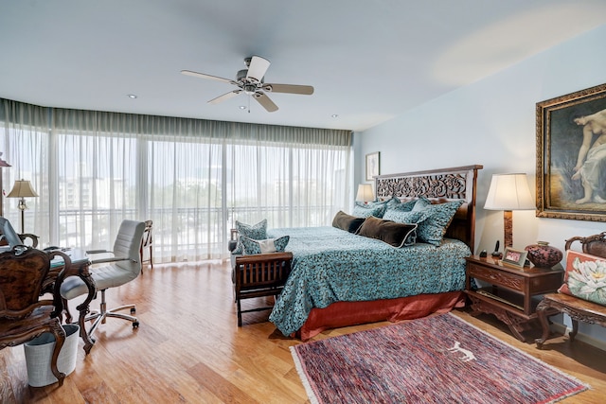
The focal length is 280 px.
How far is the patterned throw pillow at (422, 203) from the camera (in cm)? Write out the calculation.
Edges: (411, 210), (431, 202)
True size ≈ 26.9 cm
Size in pixels = sqrt((431 - 411)^2 + (210 - 202)^2) = 22 px
Distance = focal length * true size / size in pixels = 280 * 26.9 / 22 = 342.4 cm
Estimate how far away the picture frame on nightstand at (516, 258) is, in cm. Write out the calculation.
Edges: (502, 254), (526, 259)
True size ≈ 22.6 cm
Size in pixels = sqrt((526 - 502)^2 + (259 - 254)^2) = 25 px
Distance = focal length * true size / size in pixels = 280 * 22.6 / 25 = 253.1 cm
